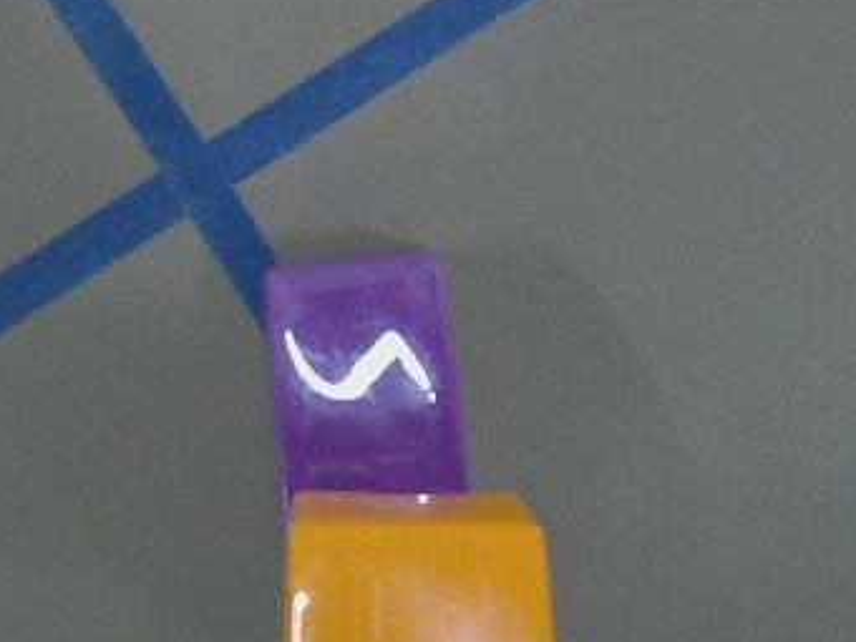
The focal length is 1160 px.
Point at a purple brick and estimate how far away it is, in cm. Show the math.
Pixel: (361, 348)
Opposite edges: (272, 389), (455, 370)
Apparent size = sqrt((455 - 272)^2 + (389 - 370)^2) = 184 px
Real size: about 3.1 cm
Depth = focal length * real size / apparent size = 1160 * 3.1 / 184 = 19.5 cm
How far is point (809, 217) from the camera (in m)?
0.220
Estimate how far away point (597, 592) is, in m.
0.222
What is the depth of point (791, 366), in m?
0.221
